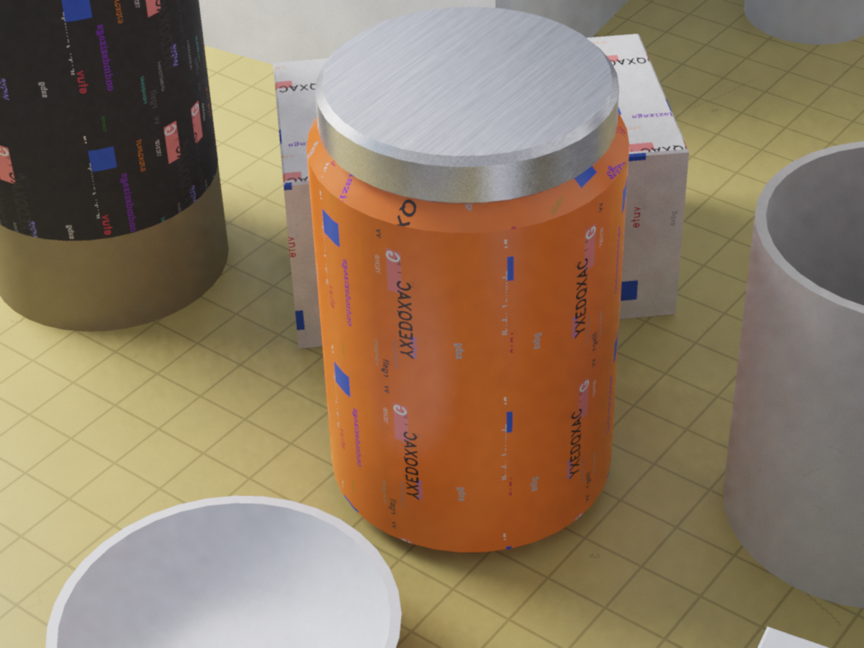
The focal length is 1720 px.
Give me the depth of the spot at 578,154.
17.5 inches
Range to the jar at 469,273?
17.8 inches
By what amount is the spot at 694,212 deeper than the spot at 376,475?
6.0 inches
